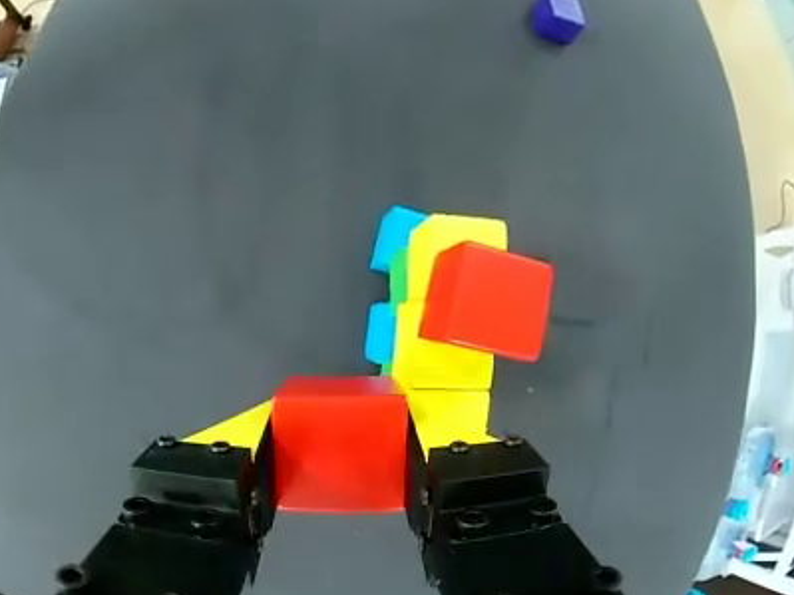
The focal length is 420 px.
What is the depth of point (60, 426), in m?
0.193
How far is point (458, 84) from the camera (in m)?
0.257
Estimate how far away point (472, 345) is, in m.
0.111
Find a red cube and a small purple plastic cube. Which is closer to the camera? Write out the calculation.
Red cube: at (490, 293), depth ≈ 11.3 cm
Small purple plastic cube: at (556, 14), depth ≈ 24.8 cm
Compare the depths: 11.3 < 24.8
Answer: red cube
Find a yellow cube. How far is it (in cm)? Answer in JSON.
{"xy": [442, 229], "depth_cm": 14.5}
